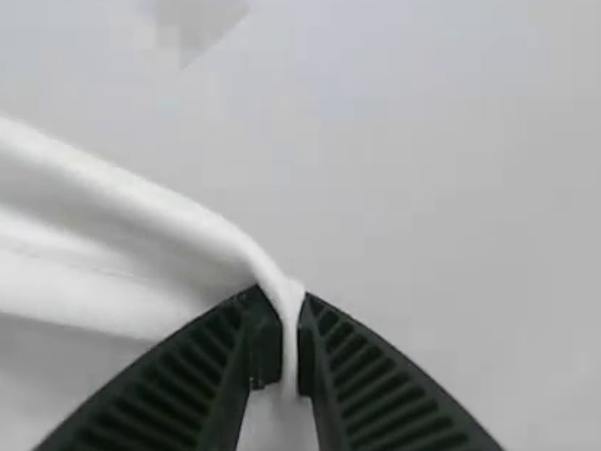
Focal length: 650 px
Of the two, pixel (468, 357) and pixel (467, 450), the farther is pixel (468, 357).
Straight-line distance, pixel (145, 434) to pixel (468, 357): 11.4 in.
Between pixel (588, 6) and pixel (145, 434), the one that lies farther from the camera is pixel (588, 6).
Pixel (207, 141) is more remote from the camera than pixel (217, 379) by 11.9 in.
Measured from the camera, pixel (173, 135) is 16.4 in away.
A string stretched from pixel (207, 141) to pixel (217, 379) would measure 12.4 in.
